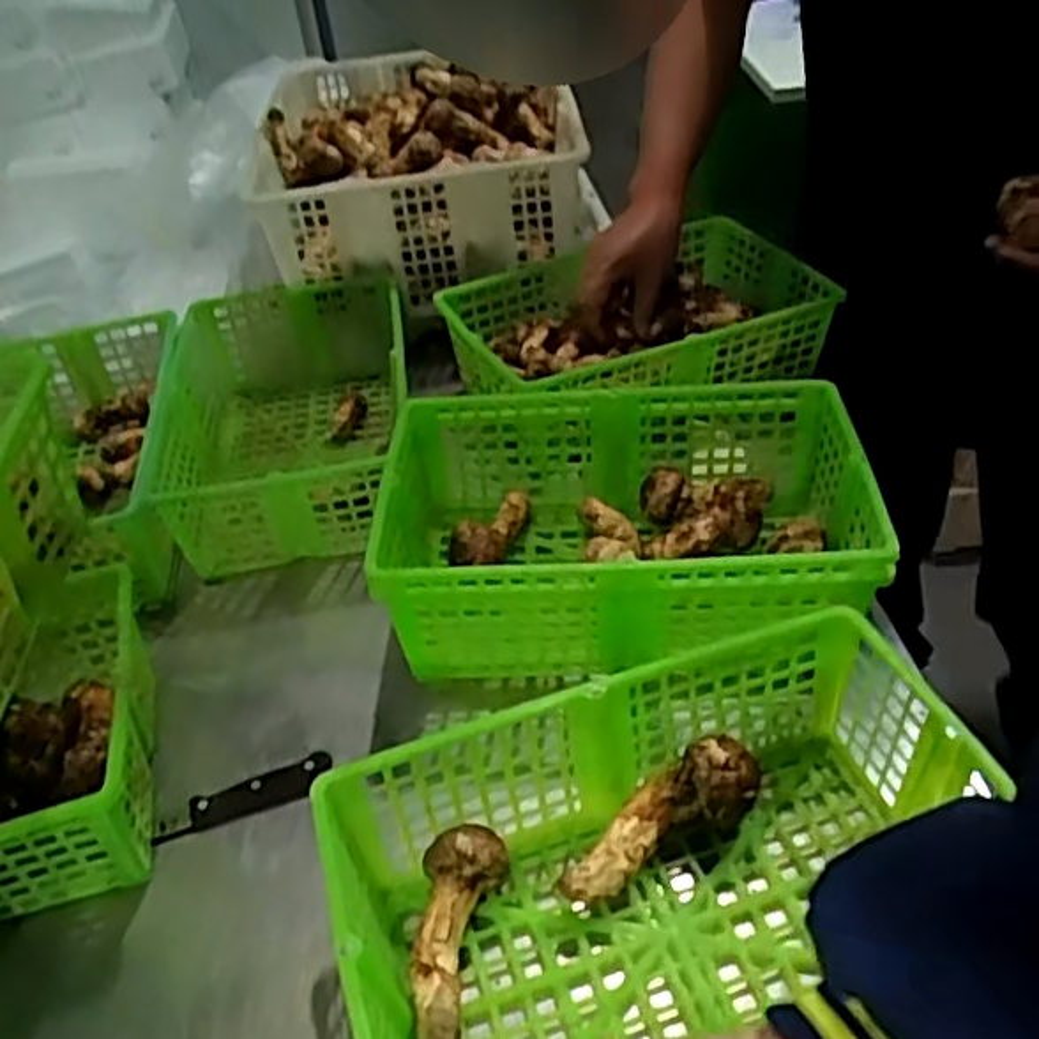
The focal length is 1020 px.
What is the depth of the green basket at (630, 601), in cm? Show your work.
Opposite edges: (364, 560), (896, 536)
True span ≈ 39.3 cm
Span in pixels = √((896 - 364)² + (560 - 536)²) = 533 px
Depth = focal length · true span / span in pixels = 1020 · 39.3 / 533 = 75.2 cm
